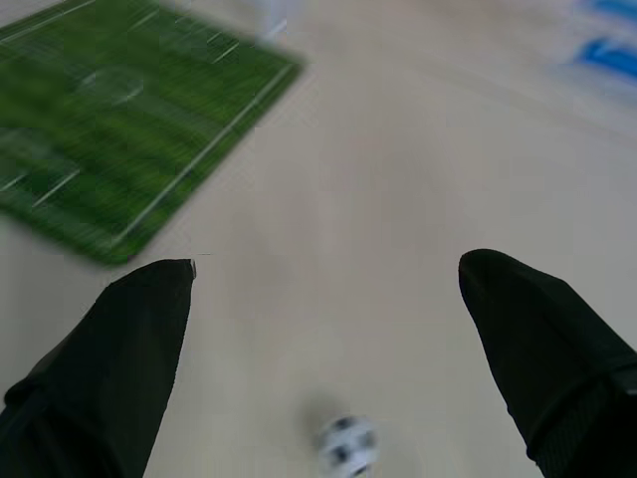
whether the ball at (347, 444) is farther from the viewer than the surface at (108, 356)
Yes.
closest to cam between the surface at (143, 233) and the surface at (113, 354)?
surface at (113, 354)
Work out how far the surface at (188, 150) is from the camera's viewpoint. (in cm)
27.4
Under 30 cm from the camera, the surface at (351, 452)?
Yes.
